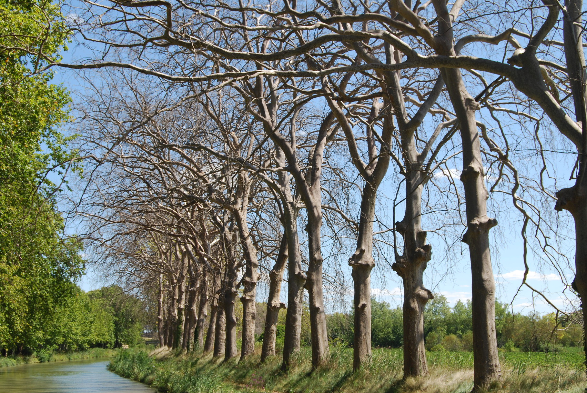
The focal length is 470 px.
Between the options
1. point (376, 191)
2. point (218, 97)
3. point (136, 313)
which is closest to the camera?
point (376, 191)

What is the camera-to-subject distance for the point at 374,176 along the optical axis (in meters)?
10.6

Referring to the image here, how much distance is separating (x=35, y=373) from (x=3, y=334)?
7.18 meters

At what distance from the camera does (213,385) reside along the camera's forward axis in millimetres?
12023

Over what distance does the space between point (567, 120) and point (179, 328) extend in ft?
98.3

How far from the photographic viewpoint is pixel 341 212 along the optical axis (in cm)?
1151

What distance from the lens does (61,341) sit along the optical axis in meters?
57.3

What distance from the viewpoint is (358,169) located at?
1077 cm

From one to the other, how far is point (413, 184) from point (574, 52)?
12.6ft

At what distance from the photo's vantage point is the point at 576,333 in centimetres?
716

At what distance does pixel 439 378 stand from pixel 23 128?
15140mm

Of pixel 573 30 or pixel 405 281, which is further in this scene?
pixel 405 281

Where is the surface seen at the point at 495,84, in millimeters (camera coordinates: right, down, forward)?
(2997, -1661, 6898)

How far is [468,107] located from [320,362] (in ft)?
21.8

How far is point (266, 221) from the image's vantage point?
13.5m

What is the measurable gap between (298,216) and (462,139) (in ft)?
26.1

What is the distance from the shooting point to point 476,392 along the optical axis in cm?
630

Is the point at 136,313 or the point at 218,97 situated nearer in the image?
the point at 218,97

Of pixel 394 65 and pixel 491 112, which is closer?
pixel 394 65

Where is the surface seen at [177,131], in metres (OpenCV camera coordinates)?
(-3.70, -2.07, 14.92)

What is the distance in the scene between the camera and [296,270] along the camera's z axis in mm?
12703

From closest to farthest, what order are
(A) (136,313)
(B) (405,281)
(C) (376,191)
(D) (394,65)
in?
(D) (394,65)
(B) (405,281)
(C) (376,191)
(A) (136,313)

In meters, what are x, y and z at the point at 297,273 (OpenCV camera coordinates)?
(0.11, 2.08, 12.65)
